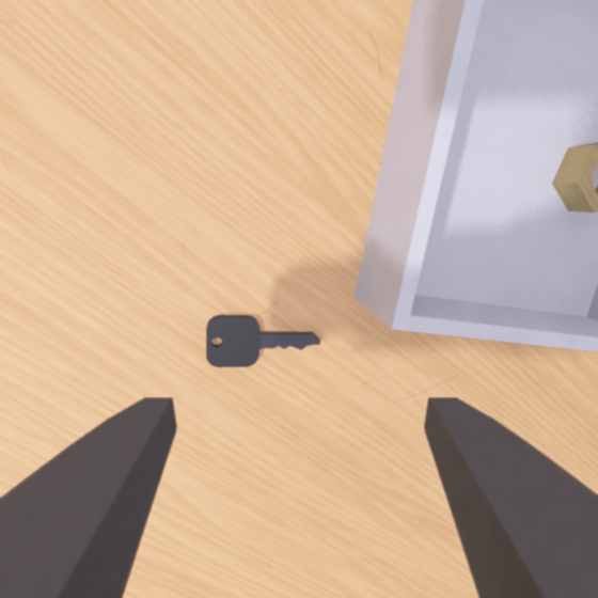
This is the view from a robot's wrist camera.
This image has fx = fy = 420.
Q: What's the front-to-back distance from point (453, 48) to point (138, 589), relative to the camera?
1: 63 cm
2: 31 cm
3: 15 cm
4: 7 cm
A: 4: 7 cm
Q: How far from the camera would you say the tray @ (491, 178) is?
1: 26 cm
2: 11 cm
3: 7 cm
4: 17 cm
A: 4: 17 cm
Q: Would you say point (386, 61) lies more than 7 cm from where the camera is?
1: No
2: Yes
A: 2: Yes
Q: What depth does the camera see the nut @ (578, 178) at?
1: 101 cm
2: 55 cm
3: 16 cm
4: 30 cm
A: 3: 16 cm
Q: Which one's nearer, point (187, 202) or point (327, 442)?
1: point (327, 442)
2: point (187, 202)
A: 2: point (187, 202)
